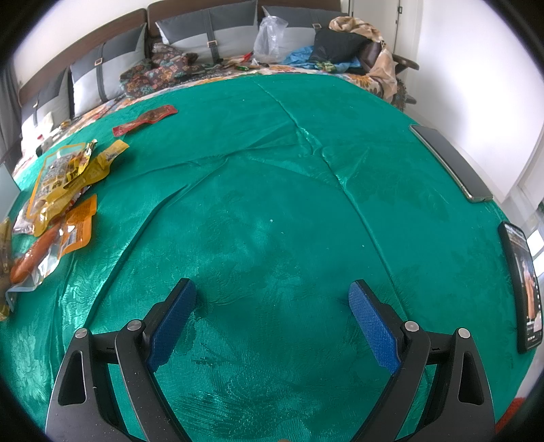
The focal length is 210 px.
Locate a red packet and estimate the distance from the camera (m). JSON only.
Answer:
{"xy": [146, 118], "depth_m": 0.266}

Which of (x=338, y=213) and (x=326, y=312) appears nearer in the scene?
(x=326, y=312)

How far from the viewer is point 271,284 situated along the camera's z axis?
120 mm

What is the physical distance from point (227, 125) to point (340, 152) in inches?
5.57

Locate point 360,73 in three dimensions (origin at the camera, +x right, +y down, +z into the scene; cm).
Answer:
(46.8, -77.7, 78.7)

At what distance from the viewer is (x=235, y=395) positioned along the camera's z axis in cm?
8.0

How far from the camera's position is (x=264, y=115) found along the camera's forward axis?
25.8 cm

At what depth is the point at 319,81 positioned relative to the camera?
0.389 metres

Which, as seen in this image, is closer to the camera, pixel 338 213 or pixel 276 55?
pixel 338 213

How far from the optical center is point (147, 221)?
149 millimetres

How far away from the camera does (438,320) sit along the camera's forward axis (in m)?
0.096

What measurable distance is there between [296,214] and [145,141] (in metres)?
0.232

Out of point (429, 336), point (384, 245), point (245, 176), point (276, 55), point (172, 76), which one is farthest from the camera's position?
point (276, 55)

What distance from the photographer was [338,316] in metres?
0.107

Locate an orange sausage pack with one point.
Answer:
(51, 244)

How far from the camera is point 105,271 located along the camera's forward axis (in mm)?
121

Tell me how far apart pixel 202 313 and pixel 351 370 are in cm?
8.9

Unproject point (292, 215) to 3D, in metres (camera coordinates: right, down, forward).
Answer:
(0.017, -0.008, 0.152)

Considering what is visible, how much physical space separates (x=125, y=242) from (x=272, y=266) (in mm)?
115
